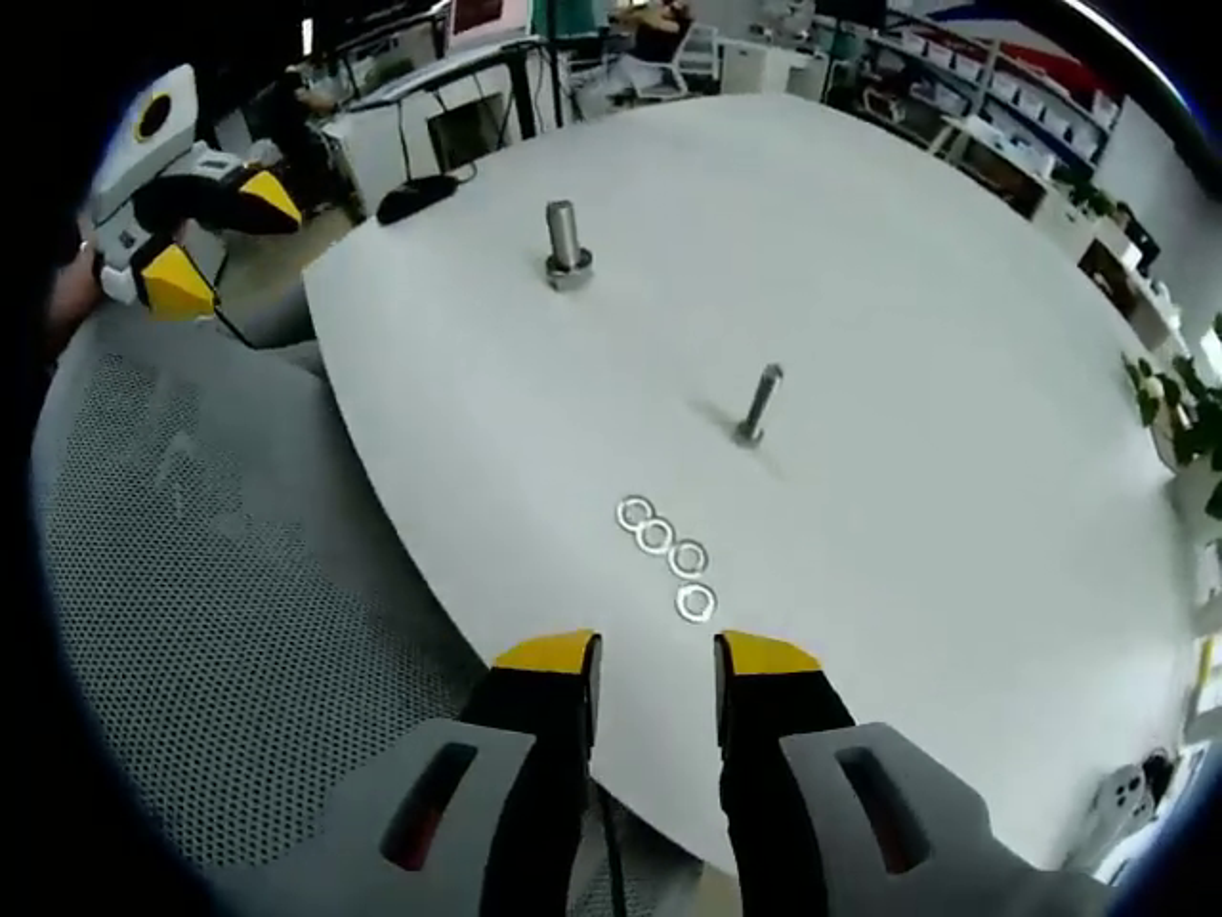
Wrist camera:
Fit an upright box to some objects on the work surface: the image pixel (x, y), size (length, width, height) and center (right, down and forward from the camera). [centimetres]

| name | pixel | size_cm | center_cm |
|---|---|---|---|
| silver metal bolt | [749, 432] | [1.4, 0.8, 5.8] | [7.1, -2.4, 18.7] |

